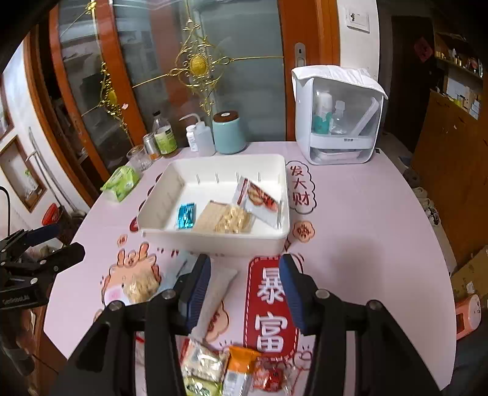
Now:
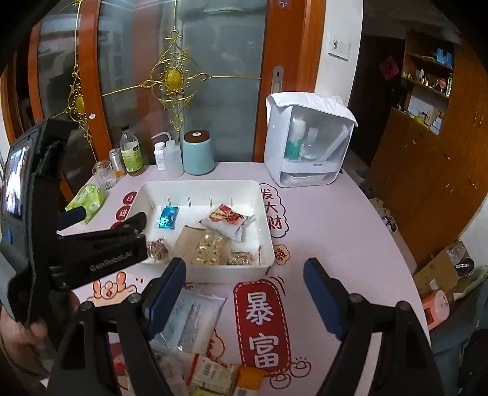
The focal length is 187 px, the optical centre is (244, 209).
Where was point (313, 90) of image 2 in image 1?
[337, 64]
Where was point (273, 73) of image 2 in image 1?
[295, 50]
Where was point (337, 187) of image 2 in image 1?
[372, 166]
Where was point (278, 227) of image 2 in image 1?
[305, 203]
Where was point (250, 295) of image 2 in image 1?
[265, 270]
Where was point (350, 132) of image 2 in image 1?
[380, 105]
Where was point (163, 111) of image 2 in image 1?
[194, 97]
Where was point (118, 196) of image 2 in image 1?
[151, 176]
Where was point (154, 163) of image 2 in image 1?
[187, 145]
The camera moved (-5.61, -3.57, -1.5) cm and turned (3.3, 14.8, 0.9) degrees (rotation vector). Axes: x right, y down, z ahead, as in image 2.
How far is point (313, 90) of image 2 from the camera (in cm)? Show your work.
In image 1: (337, 64)
Lens distortion: too large to triangulate
Estimated depth ≈ 51.3 cm
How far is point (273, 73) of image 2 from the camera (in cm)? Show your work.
In image 1: (295, 50)
Lens distortion: too large to triangulate
Estimated depth ≈ 48.3 cm
